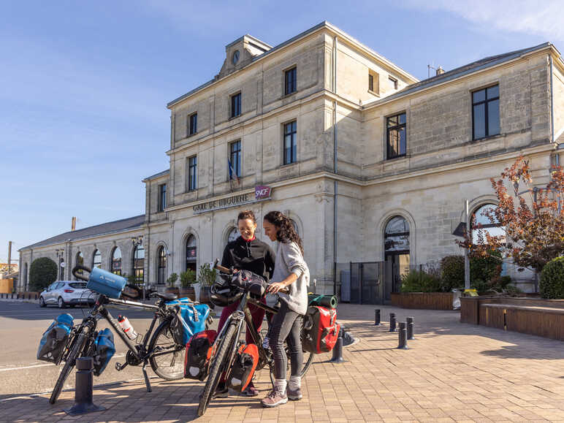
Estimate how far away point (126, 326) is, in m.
5.500
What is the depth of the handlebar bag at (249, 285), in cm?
463.7
